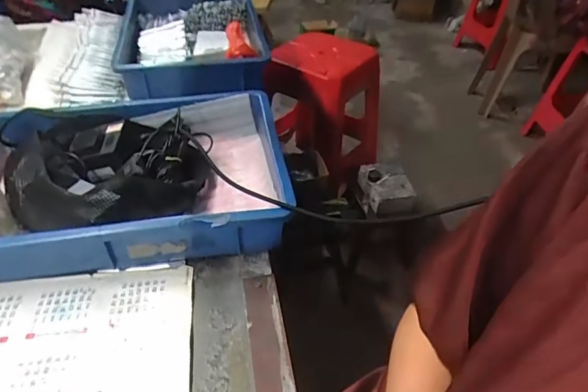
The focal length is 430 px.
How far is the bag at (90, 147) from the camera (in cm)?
61.2
